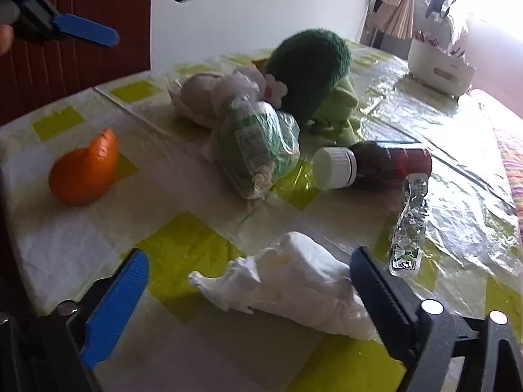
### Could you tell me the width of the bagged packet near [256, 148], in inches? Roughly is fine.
3

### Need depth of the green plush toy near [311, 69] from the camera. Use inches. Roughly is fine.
9

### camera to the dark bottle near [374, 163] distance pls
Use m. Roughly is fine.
0.19

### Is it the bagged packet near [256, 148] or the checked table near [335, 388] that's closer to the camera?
checked table

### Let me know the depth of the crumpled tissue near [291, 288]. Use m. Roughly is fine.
0.11

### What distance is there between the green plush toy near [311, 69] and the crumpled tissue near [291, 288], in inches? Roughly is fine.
8

